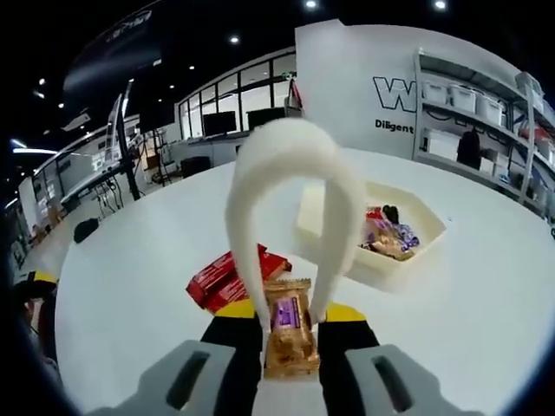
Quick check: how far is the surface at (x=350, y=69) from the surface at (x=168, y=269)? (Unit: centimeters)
266.0 cm

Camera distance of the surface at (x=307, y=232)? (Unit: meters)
0.215 m

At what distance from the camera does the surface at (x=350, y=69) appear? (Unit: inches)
66.1 in

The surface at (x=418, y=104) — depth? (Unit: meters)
1.112 m

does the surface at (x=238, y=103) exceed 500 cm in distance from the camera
no

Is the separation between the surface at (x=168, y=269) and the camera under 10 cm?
no

